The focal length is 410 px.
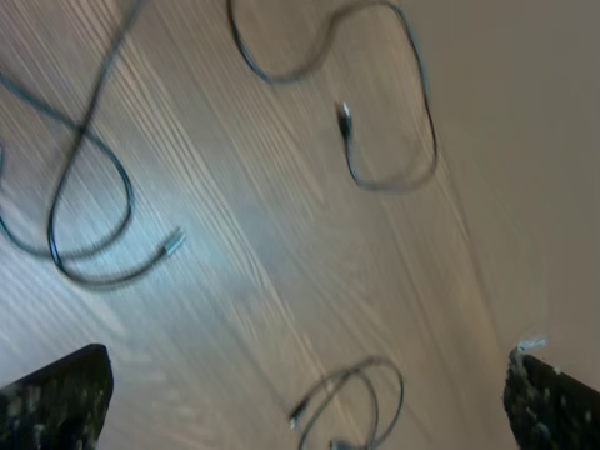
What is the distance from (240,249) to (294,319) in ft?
0.424

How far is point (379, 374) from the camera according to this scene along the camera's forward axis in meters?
0.654

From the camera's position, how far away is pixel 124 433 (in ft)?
1.414

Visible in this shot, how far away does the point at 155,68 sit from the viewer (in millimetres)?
406

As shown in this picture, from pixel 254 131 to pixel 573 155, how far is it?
420 mm

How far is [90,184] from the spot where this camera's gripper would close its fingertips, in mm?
359

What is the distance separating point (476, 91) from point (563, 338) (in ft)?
1.584

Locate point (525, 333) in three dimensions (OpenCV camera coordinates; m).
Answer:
(0.452, 0.216, 0.791)

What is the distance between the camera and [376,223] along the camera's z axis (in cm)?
60.8

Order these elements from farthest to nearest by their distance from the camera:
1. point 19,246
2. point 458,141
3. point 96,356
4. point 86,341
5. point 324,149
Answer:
point 458,141 → point 324,149 → point 86,341 → point 19,246 → point 96,356

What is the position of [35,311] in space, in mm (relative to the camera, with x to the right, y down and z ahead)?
(-239, 79, 372)

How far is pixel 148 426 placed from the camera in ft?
1.460

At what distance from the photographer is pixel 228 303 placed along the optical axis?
48.2 centimetres

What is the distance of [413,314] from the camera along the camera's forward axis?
2.246ft

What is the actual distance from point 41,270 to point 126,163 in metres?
0.124

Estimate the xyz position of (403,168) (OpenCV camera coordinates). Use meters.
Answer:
(0.161, -0.088, 0.626)

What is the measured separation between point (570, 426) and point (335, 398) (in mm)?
576

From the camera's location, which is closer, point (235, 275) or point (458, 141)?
point (235, 275)

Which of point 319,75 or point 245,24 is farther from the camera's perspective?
point 319,75

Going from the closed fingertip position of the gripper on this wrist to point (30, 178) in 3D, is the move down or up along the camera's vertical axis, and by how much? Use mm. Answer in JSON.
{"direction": "up", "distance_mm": 75}

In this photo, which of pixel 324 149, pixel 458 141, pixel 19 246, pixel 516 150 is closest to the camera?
pixel 19 246

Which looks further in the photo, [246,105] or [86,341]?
[246,105]

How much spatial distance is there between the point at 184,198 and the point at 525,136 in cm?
46.9

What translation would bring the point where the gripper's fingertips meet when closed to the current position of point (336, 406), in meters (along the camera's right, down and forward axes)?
(0.053, 0.240, 0.512)

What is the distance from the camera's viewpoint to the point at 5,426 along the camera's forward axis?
65 millimetres

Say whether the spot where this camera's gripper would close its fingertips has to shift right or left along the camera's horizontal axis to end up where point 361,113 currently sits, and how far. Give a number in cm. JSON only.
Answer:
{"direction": "right", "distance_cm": 8.4}

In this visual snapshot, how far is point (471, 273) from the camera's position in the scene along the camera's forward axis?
0.775 meters
